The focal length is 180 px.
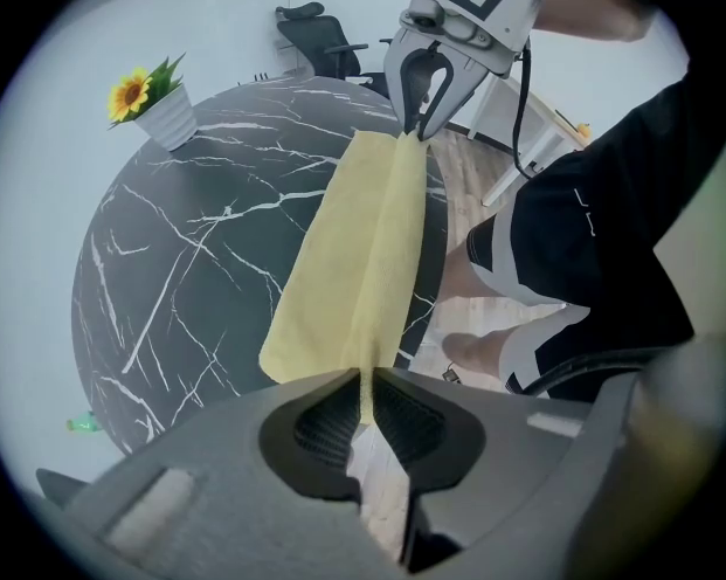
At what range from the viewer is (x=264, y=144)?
16.6 centimetres

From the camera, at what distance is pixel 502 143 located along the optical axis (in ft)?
3.755

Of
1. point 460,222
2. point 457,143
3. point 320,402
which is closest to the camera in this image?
point 320,402

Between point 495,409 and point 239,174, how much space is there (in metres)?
0.278

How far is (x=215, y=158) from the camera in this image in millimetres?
160

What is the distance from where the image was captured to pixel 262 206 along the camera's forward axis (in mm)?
146

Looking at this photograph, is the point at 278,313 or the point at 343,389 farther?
the point at 278,313

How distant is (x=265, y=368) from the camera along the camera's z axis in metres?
0.117

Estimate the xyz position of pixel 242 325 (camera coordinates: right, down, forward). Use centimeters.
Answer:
(-9.5, 2.9, 12.3)

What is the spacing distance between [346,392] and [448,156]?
5.461 ft

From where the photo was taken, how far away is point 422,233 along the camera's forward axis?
148 mm

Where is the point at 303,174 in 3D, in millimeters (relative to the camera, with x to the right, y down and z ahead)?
(-61, -118, 156)

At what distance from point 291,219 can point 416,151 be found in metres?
0.151

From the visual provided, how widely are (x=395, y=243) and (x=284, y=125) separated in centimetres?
23.4

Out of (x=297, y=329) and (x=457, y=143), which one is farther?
(x=457, y=143)

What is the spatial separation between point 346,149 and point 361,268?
0.481ft

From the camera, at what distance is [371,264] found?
14.3cm

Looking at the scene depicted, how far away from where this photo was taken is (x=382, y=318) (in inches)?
4.98

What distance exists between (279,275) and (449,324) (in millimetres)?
893

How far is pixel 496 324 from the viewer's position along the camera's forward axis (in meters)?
0.860

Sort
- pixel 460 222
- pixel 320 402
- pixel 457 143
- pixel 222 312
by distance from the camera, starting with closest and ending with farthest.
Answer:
pixel 320 402
pixel 222 312
pixel 460 222
pixel 457 143

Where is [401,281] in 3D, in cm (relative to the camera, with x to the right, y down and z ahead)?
(3.0, -0.7, 13.7)

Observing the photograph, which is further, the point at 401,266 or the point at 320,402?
the point at 401,266
